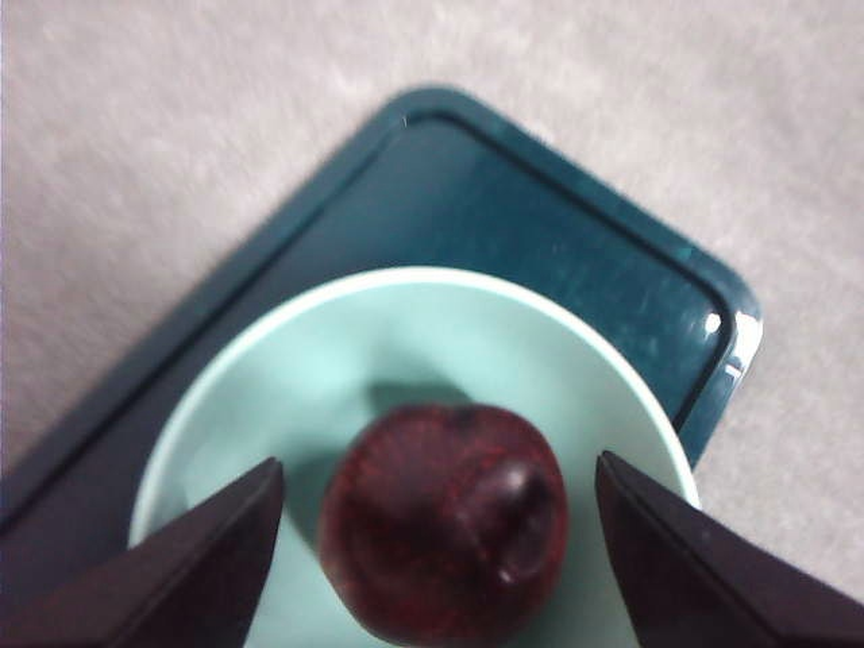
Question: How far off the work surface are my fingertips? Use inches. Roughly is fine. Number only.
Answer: 3

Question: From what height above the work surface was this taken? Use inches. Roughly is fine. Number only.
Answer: 8

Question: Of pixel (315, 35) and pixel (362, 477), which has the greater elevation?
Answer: pixel (362, 477)

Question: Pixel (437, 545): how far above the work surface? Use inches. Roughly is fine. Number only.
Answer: 2

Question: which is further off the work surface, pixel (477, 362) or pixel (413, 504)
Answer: pixel (413, 504)

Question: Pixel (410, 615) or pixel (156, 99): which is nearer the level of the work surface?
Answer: pixel (156, 99)

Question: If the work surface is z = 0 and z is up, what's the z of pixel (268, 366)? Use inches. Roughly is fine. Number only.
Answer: 2

